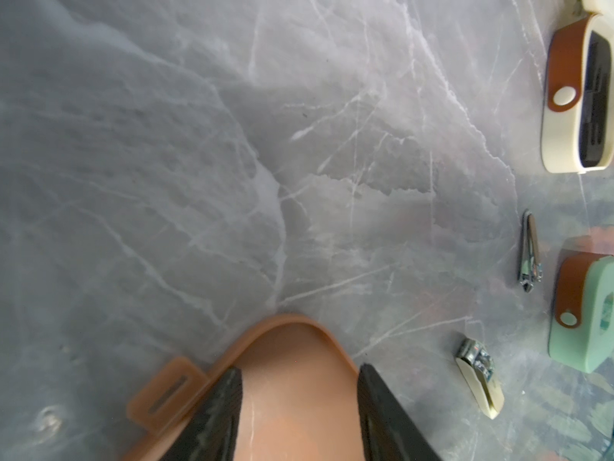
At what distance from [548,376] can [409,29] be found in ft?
1.172

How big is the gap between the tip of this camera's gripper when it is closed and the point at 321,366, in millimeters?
21

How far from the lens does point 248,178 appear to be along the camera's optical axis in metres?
0.093

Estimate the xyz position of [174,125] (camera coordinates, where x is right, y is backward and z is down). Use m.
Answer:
(-0.041, -0.080, -0.031)

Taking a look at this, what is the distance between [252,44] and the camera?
89 millimetres

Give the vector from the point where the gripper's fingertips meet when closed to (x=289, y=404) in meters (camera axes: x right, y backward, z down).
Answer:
(-0.006, -0.013, 0.018)

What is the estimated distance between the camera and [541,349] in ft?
0.859

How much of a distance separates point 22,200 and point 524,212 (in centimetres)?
28.4

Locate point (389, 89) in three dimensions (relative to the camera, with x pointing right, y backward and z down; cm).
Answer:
(3.8, -12.1, -6.2)

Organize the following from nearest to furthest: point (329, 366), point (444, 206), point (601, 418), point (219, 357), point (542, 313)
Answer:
point (219, 357), point (329, 366), point (444, 206), point (542, 313), point (601, 418)

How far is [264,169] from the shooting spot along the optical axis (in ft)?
0.313

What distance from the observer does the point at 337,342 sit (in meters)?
0.122

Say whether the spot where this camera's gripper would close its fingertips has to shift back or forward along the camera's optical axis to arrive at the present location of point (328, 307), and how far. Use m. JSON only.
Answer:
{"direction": "forward", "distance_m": 0.022}

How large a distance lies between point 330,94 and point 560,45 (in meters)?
0.213

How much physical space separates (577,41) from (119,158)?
0.293 metres

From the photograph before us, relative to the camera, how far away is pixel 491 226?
182 millimetres

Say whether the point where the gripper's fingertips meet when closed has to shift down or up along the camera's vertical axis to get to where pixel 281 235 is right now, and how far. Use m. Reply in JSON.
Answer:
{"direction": "up", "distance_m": 0.049}

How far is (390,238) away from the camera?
0.132 m

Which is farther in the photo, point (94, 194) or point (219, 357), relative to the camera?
point (219, 357)

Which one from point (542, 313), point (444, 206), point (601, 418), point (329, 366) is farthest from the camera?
point (601, 418)

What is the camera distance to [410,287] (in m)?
0.144

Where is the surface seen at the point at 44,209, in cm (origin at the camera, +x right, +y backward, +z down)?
(-6.9, -6.7, -0.5)

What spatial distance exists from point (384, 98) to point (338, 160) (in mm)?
38

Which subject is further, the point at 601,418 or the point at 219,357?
the point at 601,418

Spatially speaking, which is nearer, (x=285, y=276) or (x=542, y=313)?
(x=285, y=276)

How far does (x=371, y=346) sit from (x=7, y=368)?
0.133 meters

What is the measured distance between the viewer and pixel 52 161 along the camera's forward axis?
0.219ft
